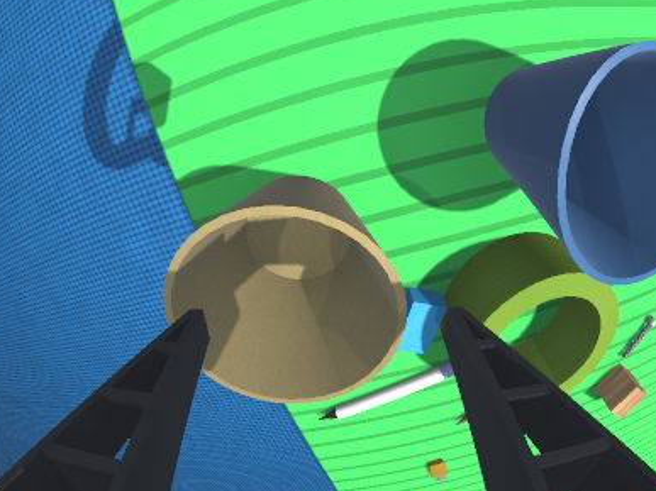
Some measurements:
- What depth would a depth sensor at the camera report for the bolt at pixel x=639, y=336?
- 233 mm
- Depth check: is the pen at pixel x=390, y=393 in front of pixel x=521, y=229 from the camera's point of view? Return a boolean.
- False
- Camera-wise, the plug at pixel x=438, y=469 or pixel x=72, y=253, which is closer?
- The plug at pixel x=438, y=469
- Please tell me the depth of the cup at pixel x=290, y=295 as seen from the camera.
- 198 mm
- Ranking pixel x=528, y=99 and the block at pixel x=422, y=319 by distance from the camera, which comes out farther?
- The block at pixel x=422, y=319
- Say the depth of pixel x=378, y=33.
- 155 mm
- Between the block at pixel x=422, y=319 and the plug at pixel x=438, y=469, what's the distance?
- 197 mm
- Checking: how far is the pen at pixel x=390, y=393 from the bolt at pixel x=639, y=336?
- 218 mm
